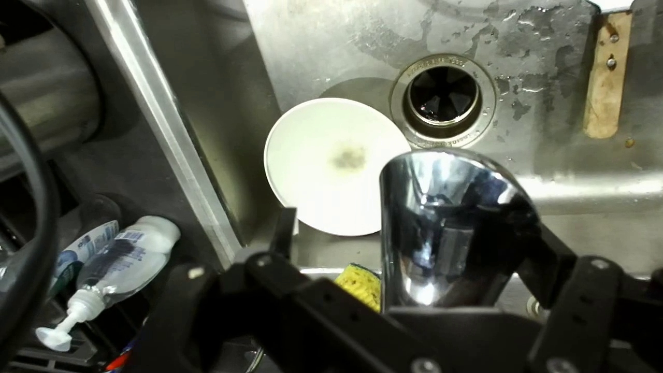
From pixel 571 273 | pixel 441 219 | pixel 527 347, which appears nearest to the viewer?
pixel 527 347

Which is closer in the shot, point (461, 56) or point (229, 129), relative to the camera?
point (461, 56)

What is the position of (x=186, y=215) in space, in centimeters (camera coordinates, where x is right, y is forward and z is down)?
(-17.2, 45.0, 3.5)

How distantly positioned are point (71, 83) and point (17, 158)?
0.081 m

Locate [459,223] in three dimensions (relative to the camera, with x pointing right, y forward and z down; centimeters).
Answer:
(4.6, 13.8, 1.3)

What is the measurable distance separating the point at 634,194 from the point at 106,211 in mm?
609

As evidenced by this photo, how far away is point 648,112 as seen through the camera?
373mm

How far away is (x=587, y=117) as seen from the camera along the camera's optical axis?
38.0 cm

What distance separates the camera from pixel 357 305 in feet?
0.290

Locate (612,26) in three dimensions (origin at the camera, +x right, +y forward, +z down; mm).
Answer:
(248, 336, -141)

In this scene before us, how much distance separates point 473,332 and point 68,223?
1.676 feet

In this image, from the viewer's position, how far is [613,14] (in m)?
0.333

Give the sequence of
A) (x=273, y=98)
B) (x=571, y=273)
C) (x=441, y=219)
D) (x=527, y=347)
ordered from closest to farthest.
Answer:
(x=527, y=347) → (x=571, y=273) → (x=441, y=219) → (x=273, y=98)

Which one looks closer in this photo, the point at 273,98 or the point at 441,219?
the point at 441,219

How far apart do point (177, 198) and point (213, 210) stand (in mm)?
48

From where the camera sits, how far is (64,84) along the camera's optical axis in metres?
0.346

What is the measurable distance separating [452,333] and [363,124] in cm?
34.0

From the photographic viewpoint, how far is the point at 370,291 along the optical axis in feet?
1.270

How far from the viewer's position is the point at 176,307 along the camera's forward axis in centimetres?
9.2

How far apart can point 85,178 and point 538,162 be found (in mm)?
546

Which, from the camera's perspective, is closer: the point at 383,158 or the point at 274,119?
the point at 383,158

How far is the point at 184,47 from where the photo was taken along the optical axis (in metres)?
0.375

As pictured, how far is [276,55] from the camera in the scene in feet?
1.460
